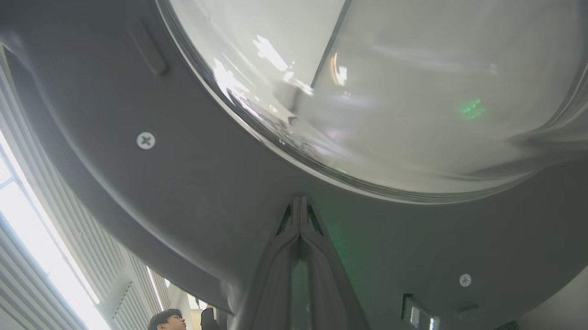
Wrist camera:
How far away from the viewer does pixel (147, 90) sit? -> Somewhere near 3.8 in.
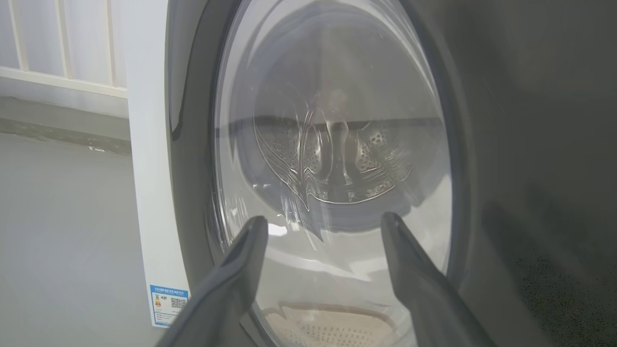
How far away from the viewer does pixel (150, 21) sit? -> Somewhere near 13.6 in.
